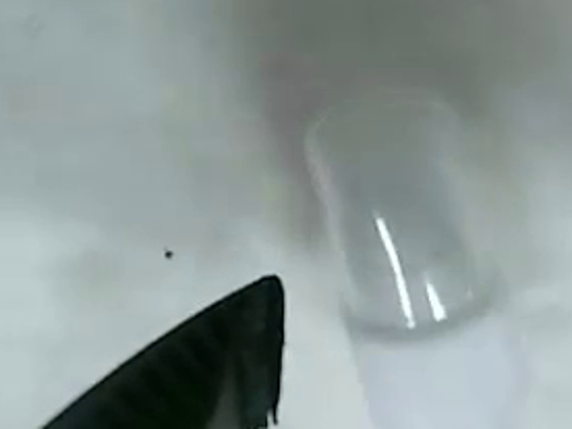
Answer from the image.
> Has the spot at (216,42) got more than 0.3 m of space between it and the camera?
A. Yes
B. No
B
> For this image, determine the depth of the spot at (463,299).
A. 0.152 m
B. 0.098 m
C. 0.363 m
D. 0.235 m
A
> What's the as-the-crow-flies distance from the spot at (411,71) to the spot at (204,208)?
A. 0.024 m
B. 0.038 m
B
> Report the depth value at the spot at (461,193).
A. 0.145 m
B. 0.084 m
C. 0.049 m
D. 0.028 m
A
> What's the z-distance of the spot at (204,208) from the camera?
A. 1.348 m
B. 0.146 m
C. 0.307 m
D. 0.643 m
B
